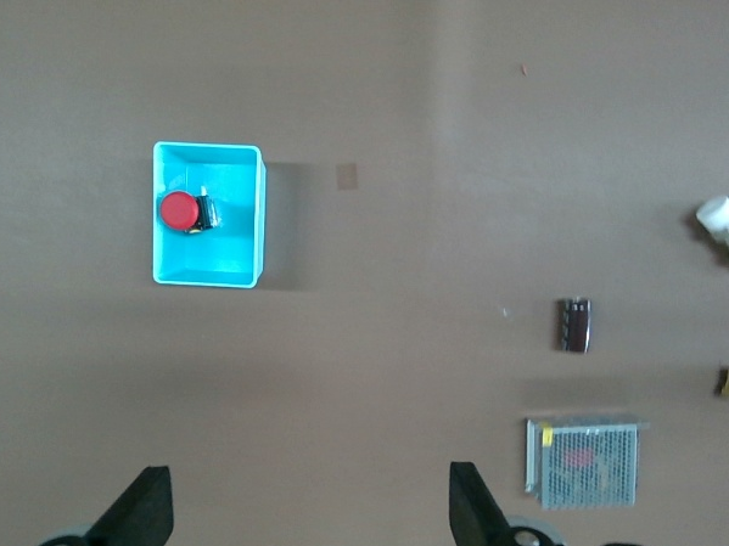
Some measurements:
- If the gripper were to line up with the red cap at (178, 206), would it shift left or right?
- Pretty sure it's left.
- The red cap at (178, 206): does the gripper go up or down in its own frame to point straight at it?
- It's up in the gripper's frame.
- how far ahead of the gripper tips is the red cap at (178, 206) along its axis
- About 0.318 m along the axis.
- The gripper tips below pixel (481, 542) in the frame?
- No.
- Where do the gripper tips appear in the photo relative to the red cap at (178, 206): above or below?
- The gripper tips appear below the red cap at (178, 206) in the photo.
